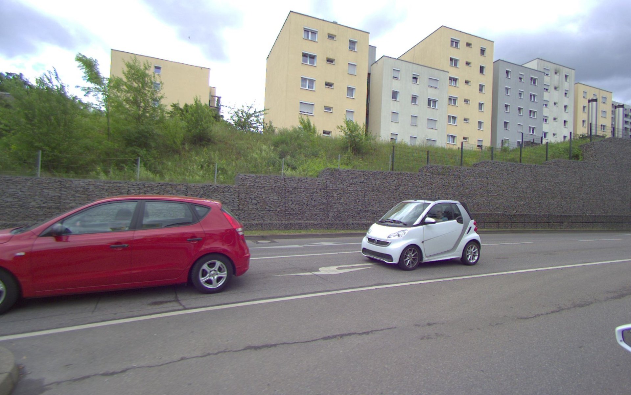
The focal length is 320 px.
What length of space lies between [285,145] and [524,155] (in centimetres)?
1688

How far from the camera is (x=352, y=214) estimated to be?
15.3 metres

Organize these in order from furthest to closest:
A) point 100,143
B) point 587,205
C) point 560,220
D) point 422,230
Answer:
point 587,205, point 560,220, point 100,143, point 422,230

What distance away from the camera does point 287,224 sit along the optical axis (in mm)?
13768

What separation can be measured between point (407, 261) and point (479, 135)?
47.1m

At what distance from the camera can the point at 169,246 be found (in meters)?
4.71

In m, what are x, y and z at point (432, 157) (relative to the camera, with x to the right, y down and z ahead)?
(7.16, -2.54, 20.21)

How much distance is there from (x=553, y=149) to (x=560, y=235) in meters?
12.1

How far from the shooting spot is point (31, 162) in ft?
40.6

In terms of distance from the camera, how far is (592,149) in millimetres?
22377

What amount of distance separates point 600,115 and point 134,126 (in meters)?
81.5

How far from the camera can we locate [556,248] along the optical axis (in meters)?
10.1

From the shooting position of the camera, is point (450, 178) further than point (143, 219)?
Yes

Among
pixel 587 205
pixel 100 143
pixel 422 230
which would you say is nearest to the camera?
pixel 422 230

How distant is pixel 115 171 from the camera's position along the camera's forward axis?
13115 mm

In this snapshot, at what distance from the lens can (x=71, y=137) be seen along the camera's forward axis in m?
12.2

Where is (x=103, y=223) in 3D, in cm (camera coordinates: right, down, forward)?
(-314, 32, 473)

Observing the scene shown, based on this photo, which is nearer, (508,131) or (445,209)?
(445,209)

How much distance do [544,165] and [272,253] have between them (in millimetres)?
20223

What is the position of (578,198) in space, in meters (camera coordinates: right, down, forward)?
(17.12, -0.07, 21.22)

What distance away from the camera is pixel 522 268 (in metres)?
7.03

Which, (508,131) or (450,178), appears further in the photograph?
(508,131)

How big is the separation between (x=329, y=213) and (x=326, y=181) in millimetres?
1423
